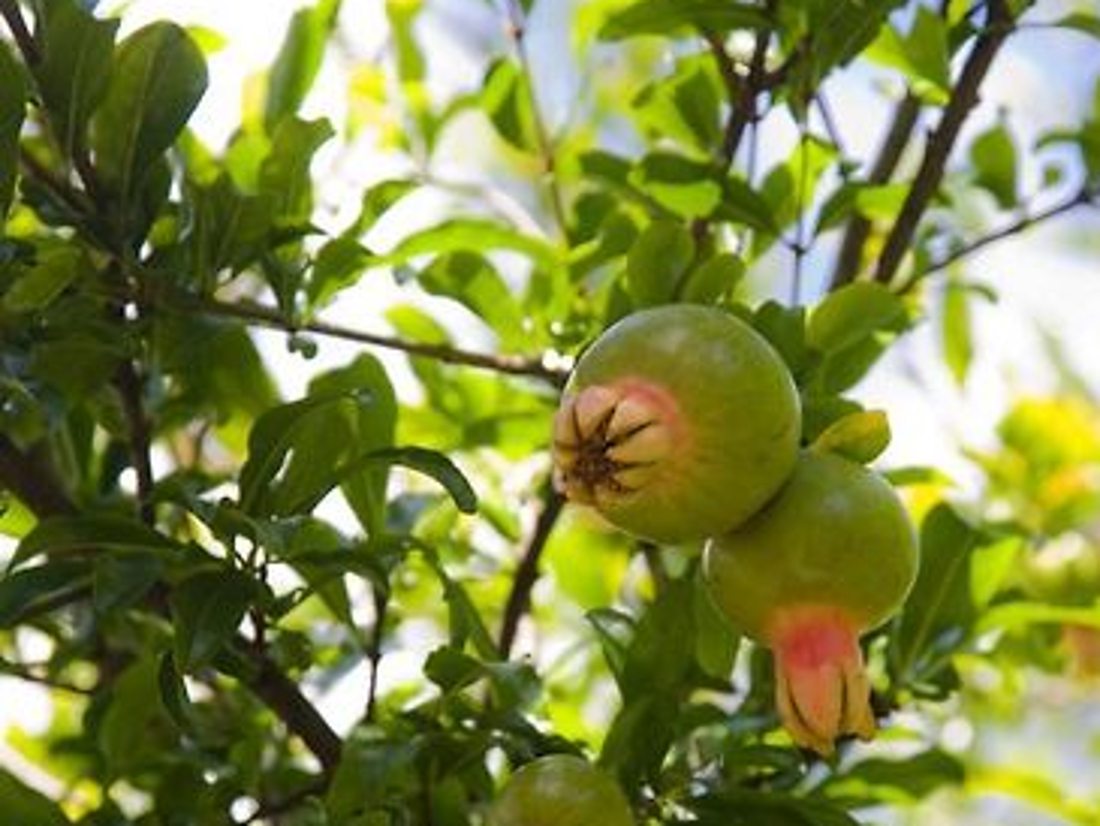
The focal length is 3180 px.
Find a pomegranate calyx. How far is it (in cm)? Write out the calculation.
Position in the image: (821, 676)
Endpoints: (806, 607), (833, 749)
Size in the image = √((833 - 806)² + (749 - 607)²) = 145 px
Actual size ≈ 4.0 cm
Depth = focal length × actual size / size in the image = 3180 × 4.0 / 145 = 87.7 cm
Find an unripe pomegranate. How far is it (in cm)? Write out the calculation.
Position in the image: (818, 589)
Endpoints: (809, 746), (827, 453)
Size in the image = √((827 - 809)² + (746 - 453)²) = 294 px
Actual size ≈ 8.1 cm
Depth = focal length × actual size / size in the image = 3180 × 8.1 / 294 = 87.6 cm
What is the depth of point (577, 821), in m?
0.889
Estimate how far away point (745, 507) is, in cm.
87.5
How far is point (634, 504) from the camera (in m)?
0.870
